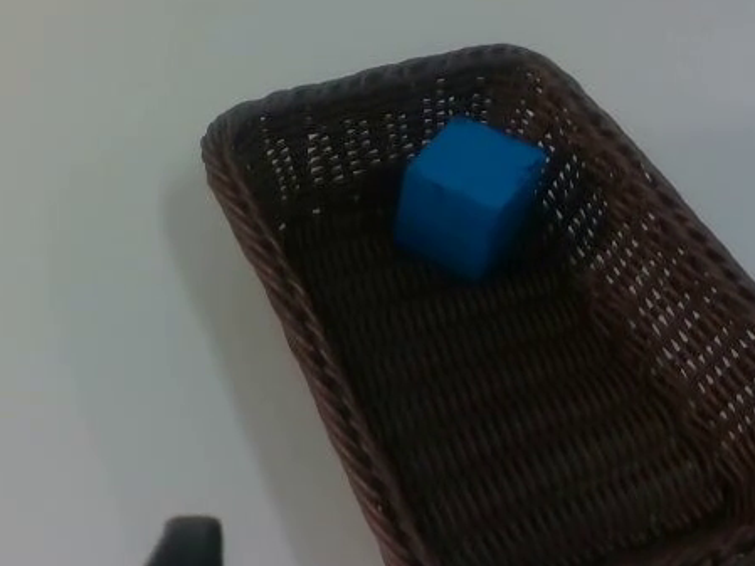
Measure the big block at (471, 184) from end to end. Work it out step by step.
Actual size ≈ 7.1 cm
Endpoints: (436, 266), (495, 130)
Size in the image = √((495 - 436)² + (266 - 130)²) = 148 px
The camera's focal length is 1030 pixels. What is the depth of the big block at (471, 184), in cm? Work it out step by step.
Distance from the camera = focal length · actual size / size in the image = 1030 · 7.1 / 148 = 49.4 cm
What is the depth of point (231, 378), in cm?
48.7
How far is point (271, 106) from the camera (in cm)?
51.8
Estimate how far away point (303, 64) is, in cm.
64.6
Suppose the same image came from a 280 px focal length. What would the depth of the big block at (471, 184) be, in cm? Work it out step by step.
Distance from the camera = focal length · actual size / size in the image = 280 · 7.1 / 148 = 13.4 cm
